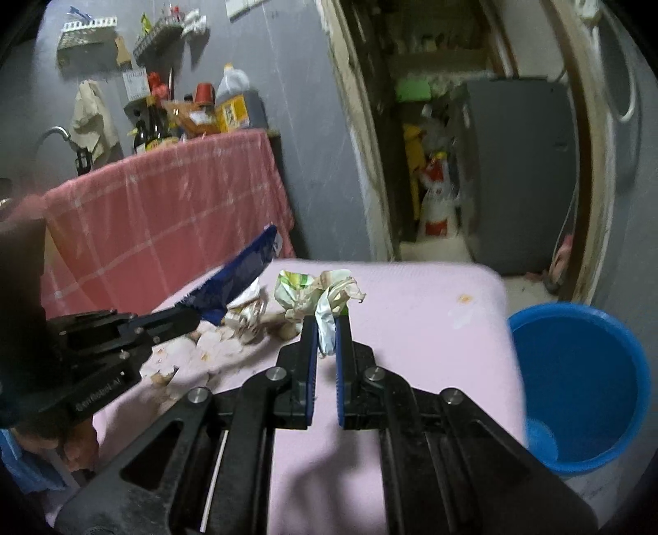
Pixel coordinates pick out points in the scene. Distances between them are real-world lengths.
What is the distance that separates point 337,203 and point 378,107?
88.0cm

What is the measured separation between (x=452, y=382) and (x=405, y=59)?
6.486 ft

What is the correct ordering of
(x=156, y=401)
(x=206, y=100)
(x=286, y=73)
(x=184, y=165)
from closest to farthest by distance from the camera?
(x=156, y=401) → (x=184, y=165) → (x=286, y=73) → (x=206, y=100)

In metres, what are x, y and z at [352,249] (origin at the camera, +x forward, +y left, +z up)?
(0.755, -0.085, 0.035)

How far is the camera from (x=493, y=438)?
0.146ft

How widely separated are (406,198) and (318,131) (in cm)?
93.2

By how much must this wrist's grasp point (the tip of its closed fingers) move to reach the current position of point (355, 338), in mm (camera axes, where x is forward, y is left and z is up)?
(80, -25, -29)

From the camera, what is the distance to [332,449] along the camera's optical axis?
11.8cm

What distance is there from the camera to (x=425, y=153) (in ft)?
4.58

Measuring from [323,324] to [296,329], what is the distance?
12.4 centimetres

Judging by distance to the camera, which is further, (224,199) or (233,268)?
(224,199)

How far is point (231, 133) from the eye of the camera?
490mm

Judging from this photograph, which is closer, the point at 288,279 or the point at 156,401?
the point at 288,279

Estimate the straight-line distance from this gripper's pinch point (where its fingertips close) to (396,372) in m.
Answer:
0.07

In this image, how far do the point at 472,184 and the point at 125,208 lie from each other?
1185mm

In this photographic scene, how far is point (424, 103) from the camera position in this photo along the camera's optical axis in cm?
127.7

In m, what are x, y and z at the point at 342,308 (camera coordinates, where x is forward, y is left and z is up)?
(0.126, -0.009, -0.024)

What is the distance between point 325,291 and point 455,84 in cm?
189.9

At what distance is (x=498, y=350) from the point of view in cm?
14.9

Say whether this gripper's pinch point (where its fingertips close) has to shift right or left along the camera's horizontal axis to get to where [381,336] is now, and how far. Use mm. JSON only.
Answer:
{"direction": "right", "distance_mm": 47}

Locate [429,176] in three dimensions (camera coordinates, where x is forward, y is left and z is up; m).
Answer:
(1.358, -0.631, 0.506)

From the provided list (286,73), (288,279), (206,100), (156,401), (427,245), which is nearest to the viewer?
(288,279)

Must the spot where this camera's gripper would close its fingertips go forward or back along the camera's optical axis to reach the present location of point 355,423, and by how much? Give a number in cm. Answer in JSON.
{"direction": "back", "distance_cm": 6.4}

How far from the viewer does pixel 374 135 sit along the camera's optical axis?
60.8cm

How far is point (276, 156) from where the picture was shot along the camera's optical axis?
693mm

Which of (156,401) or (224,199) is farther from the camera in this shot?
(224,199)

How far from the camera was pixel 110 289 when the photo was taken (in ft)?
0.91
